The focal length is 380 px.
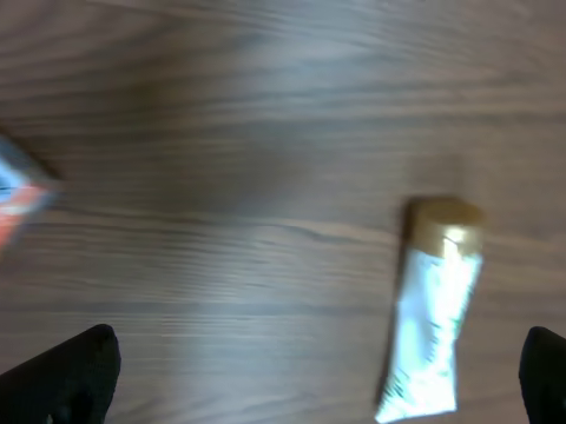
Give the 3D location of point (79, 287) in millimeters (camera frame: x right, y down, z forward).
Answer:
(-143, 54, 281)

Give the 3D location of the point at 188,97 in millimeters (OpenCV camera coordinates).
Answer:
(-59, -72, 244)

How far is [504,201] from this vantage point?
0.954ft

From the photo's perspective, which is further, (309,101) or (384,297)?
(384,297)

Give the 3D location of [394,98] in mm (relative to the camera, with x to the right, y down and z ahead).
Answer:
(76, -77, 255)

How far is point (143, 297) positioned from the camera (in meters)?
0.288

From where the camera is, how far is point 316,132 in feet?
0.848

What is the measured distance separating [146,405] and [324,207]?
22.2 centimetres

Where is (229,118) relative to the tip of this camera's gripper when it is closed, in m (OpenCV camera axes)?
(-0.041, -0.094, 0.156)

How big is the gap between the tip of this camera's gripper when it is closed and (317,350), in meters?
0.243

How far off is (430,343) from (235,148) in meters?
0.203

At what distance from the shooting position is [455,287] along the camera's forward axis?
25.6 centimetres

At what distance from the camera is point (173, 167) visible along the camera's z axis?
0.258m

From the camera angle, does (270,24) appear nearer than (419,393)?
Yes

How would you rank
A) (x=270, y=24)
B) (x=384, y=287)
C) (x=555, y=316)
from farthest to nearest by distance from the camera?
1. (x=555, y=316)
2. (x=384, y=287)
3. (x=270, y=24)

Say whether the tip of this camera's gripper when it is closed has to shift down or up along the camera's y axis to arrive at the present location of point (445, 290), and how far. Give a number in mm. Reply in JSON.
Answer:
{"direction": "down", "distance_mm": 21}

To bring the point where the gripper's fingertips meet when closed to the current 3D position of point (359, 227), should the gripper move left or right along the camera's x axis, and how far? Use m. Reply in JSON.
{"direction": "right", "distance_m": 0.051}

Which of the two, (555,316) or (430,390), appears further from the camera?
(555,316)

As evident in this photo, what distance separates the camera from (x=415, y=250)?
0.902 ft

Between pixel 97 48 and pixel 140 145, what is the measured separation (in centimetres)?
5.9

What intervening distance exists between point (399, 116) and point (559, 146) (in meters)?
0.137

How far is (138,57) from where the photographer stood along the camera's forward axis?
234 mm

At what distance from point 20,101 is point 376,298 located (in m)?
0.278

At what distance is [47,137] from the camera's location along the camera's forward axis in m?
0.245

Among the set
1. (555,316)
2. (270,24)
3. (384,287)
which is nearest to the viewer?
(270,24)

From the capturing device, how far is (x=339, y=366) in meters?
0.331

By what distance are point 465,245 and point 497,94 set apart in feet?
0.366
